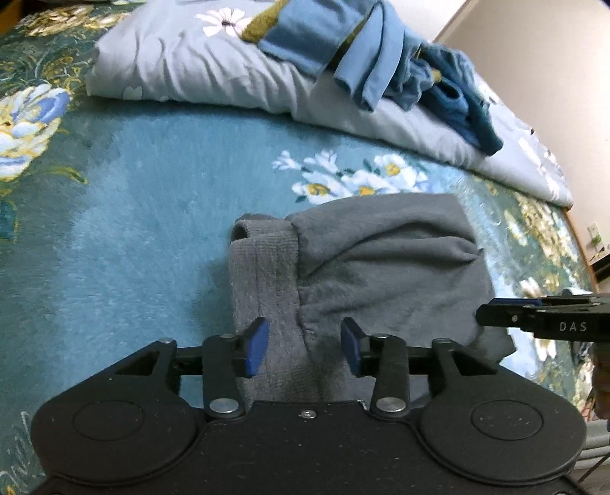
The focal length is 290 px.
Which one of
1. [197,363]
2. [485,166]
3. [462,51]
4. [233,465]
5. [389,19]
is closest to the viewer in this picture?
[233,465]

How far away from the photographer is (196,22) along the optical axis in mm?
278

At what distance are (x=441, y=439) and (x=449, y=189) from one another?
1.492ft

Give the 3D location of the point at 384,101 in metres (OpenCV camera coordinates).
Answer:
(0.107, -0.222, 0.364)

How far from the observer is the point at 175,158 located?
0.820ft

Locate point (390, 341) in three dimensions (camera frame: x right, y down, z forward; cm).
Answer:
(2.9, 3.2, 9.7)

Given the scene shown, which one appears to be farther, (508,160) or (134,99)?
(508,160)

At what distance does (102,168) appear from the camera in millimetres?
212

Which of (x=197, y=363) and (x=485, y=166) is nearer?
(x=197, y=363)

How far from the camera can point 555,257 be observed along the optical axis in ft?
1.812

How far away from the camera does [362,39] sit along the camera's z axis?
0.267m

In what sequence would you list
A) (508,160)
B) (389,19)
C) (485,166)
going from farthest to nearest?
(508,160), (485,166), (389,19)

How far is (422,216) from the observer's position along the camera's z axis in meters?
0.197

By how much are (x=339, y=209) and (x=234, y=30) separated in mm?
347

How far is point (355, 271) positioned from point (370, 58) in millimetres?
269

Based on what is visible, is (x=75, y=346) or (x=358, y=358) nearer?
(x=358, y=358)

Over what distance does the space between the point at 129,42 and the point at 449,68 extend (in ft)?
1.644

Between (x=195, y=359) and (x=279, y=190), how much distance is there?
0.733 feet

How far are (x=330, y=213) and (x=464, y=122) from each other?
17.19 inches

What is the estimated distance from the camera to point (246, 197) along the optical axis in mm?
264

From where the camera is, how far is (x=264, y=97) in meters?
0.296

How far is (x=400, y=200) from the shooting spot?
8.09 inches

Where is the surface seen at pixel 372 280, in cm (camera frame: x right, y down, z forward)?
(3.9, 1.8, 17.6)
